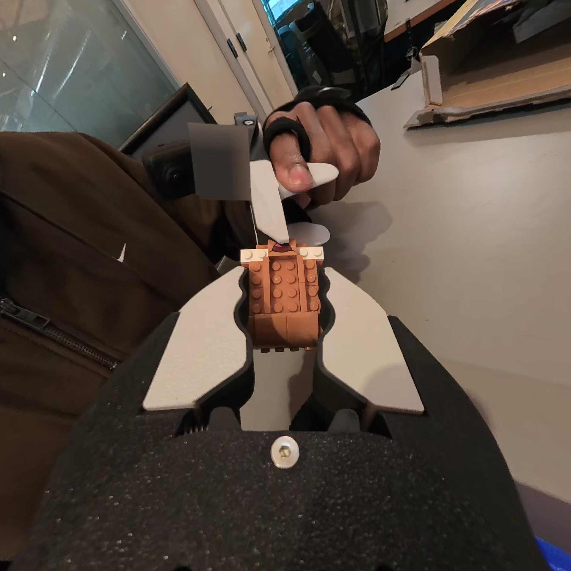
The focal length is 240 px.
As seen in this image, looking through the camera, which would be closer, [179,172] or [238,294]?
[238,294]

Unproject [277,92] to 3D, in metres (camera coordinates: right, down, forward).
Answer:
(-0.114, -2.587, 3.214)

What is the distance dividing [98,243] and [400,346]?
0.301 meters

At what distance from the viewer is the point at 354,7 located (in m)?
1.132

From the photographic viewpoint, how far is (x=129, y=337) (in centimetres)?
24.5

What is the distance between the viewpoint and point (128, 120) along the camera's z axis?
2.130 m

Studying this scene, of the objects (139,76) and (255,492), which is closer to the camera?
(255,492)

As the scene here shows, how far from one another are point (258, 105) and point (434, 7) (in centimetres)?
213.3

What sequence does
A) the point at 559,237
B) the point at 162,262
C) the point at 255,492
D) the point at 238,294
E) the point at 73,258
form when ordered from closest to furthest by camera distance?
the point at 255,492 < the point at 238,294 < the point at 559,237 < the point at 73,258 < the point at 162,262

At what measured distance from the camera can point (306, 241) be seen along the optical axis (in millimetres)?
191

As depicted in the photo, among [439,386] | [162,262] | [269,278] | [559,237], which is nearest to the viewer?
[439,386]

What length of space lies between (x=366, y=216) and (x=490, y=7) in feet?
1.008

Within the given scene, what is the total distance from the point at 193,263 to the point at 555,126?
443mm

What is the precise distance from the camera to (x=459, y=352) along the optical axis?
0.172 metres

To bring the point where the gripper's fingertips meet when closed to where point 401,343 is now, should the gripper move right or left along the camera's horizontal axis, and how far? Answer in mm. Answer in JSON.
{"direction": "right", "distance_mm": 40}

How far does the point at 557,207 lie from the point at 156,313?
39.3 centimetres

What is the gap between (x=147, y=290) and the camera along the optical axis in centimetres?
27.6

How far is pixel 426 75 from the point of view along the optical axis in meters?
0.361

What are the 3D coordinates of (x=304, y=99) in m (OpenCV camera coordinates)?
(0.016, -0.156, 0.200)

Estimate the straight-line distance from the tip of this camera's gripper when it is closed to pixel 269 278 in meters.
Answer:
0.018

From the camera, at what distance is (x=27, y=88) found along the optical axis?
1.841m

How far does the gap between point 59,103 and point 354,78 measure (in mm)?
2321

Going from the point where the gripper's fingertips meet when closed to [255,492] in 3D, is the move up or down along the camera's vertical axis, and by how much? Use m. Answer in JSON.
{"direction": "down", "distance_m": 0.047}

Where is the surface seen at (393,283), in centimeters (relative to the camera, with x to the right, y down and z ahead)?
(10.5, -0.2, 23.2)

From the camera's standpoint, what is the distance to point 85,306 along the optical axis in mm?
227

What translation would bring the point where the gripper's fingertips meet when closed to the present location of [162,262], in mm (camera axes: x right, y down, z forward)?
(-156, -21, 160)

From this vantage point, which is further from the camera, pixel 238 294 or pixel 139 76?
pixel 139 76
